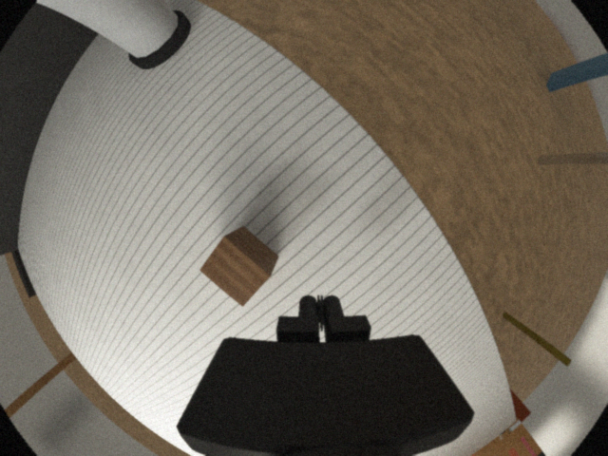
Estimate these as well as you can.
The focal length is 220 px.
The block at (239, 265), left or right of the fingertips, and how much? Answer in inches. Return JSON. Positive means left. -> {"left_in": 2.3}
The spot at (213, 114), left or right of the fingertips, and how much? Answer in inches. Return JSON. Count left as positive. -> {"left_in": 4.1}
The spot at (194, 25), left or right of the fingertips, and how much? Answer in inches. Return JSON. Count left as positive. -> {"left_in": 5.9}
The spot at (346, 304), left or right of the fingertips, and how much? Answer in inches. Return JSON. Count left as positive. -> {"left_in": -1.2}
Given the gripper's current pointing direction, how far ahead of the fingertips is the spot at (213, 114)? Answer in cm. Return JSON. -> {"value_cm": 4.8}
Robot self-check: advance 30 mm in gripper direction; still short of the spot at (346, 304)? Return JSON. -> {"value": true}
